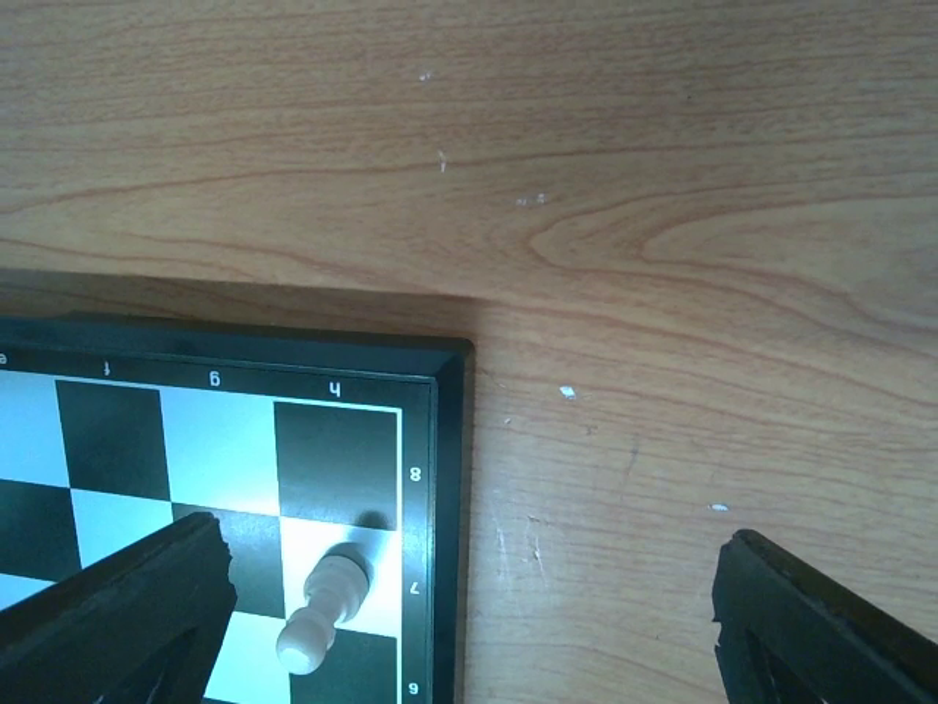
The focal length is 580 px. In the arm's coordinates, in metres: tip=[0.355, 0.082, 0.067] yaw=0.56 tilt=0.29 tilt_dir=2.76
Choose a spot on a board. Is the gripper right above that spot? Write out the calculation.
Board: pixel (320, 440)
Going straight down, the gripper lands at: (515, 435)
Offset right in the picture ≈ -0.046 m
Offset up in the picture ≈ 0.002 m
Picture right, in the arm's axes = (cos(yaw), sin(yaw)) = (cos(0.56), sin(0.56)) = (0.847, 0.531)
Picture up, in the arm's axes = (-sin(yaw), cos(yaw)) = (-0.531, 0.847)
Move = offset right × picture right + offset up × picture up = -0.046 × (0.847, 0.531) + 0.002 × (-0.531, 0.847) = (-0.040, -0.023) m
Target = tip + move = (0.355, 0.082) + (-0.040, -0.023) = (0.315, 0.059) m
Length of the move = √((-0.040)² + (-0.023)²) = 0.046 m
Lined up (within 0.02 m)? 0.046 ≥ 0.02, so no
